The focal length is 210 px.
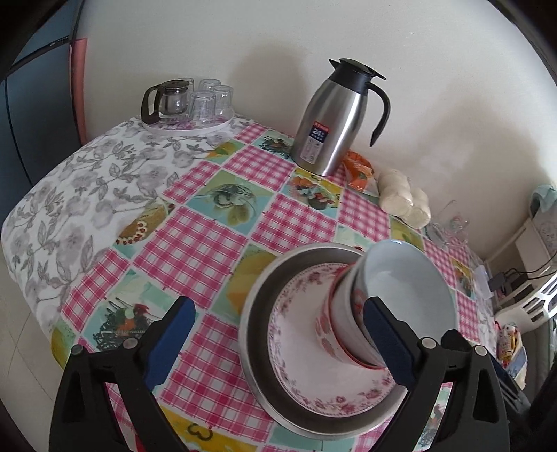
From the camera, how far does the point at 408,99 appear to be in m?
0.390

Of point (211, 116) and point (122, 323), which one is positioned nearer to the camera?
point (122, 323)

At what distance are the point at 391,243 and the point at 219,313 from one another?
20.2 cm

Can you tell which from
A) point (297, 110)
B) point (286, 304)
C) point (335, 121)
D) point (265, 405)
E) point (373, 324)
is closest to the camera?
point (373, 324)

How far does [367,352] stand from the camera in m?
0.139

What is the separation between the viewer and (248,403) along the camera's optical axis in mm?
180

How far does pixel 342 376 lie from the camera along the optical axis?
198 millimetres

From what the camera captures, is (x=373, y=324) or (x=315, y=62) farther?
(x=315, y=62)

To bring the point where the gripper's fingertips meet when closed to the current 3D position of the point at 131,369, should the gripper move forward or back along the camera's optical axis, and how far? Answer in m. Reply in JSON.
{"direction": "back", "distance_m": 0.080}

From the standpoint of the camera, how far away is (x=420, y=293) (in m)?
0.173

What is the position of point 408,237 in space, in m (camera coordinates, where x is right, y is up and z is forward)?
(0.308, 0.004, 0.435)

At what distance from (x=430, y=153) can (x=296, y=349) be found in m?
0.611

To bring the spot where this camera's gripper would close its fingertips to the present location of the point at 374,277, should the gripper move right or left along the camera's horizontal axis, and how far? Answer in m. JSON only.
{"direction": "right", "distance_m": 0.087}

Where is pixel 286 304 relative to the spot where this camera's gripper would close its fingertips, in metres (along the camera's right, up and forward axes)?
(0.010, -0.035, 0.092)

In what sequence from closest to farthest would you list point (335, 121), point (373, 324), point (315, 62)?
point (373, 324) < point (335, 121) < point (315, 62)

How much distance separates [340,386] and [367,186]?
1.380 feet

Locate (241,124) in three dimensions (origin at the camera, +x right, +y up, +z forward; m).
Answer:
(-0.100, 0.321, 0.531)

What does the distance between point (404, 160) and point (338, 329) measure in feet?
1.847

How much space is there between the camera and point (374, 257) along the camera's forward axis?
0.536 feet

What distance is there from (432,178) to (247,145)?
0.543 m

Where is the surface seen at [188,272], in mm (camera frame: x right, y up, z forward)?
(-115, -43, 256)

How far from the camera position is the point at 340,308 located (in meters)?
0.158

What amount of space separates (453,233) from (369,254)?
48.3 centimetres

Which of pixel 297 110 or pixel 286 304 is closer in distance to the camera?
pixel 286 304

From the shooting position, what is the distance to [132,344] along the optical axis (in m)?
0.062

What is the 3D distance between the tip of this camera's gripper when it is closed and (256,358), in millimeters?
84

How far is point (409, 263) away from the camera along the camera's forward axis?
0.584 feet
